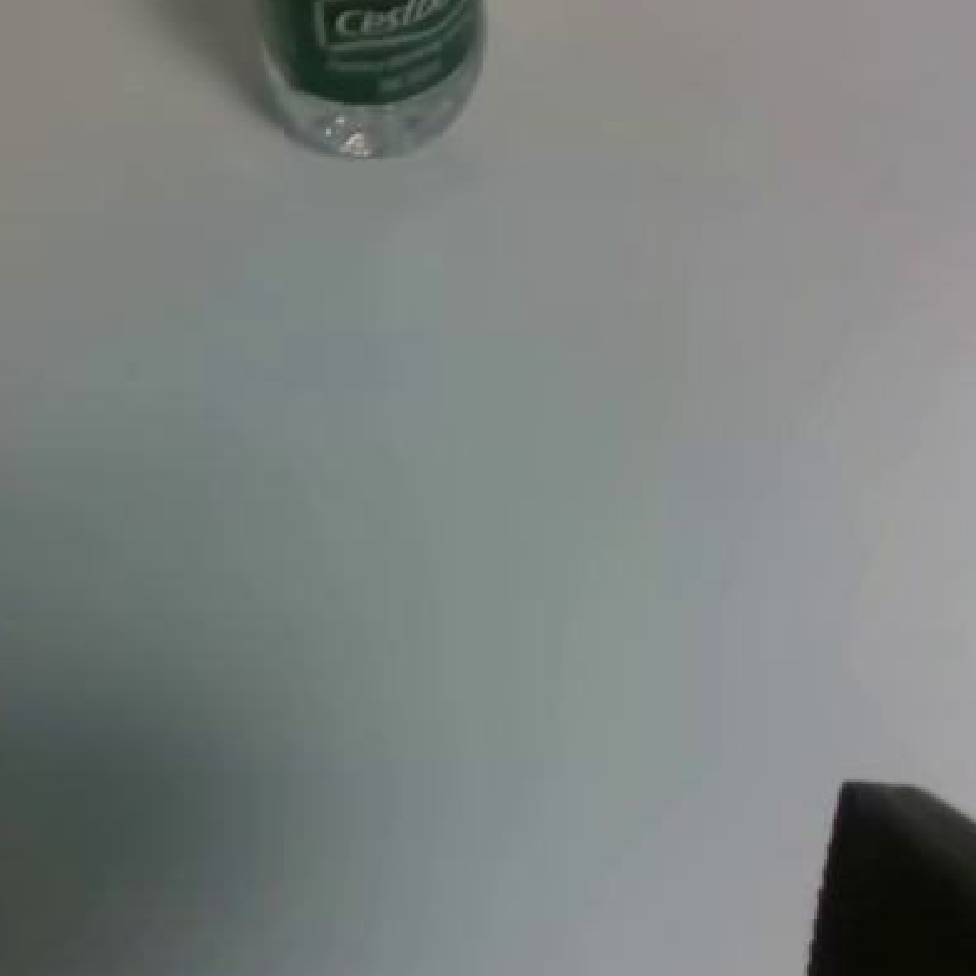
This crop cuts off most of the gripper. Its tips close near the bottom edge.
Homework: in the wrist camera image, how far above or below the gripper axis is the bottle near (374,43)? Report lengths in cm. Roughly is fine. Count down as positive. Answer: -5
what sideways move puts the gripper in line with the bottle near (374,43)? Report lengths in cm. Roughly is fine. Positive means right. Answer: 2
Quick check: fingertips to the bottle near (374,43), along the approach axis, how far? Report lengths in cm. Roughly is fine. Answer: 30
